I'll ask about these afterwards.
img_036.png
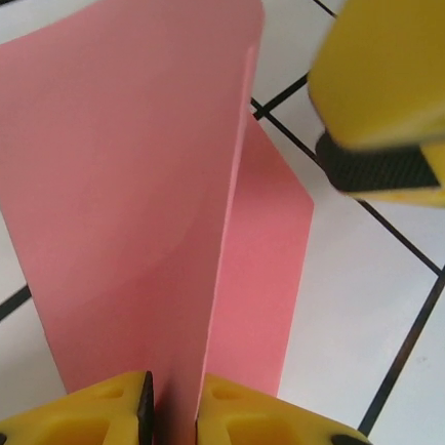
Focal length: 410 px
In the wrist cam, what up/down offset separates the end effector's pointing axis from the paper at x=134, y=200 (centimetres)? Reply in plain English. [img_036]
Move 2.5 cm up.
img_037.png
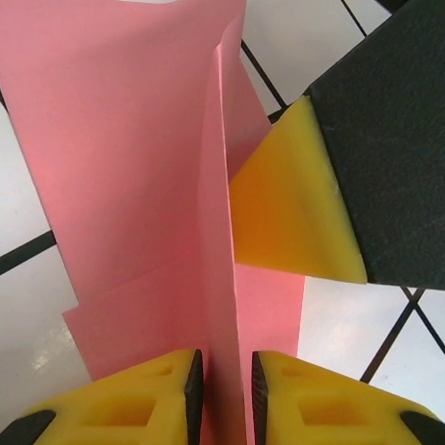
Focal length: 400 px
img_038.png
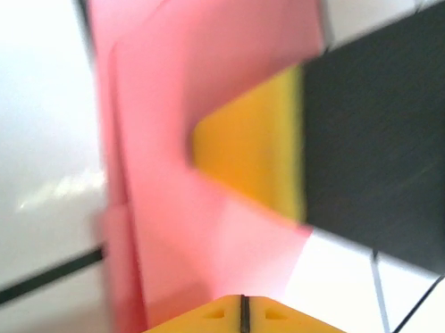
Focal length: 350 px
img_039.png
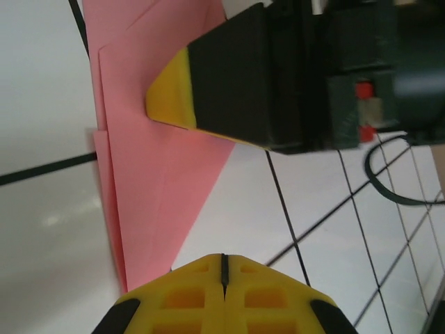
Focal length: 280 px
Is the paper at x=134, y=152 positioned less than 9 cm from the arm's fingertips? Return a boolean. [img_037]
True
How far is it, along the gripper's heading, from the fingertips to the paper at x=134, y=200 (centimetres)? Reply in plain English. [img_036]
Estimated 5.9 cm.
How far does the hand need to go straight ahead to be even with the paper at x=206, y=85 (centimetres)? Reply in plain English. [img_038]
That'd be 4.4 cm.
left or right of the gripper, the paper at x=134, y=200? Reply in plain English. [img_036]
Left, as far as I can tell.
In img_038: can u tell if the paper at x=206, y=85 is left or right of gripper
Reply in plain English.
Confirmed: left.
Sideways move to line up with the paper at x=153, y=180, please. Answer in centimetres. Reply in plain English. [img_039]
Just about 3.7 cm left.
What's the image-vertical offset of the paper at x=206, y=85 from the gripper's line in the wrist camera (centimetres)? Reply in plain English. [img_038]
That's 5.1 cm up, gripper frame.
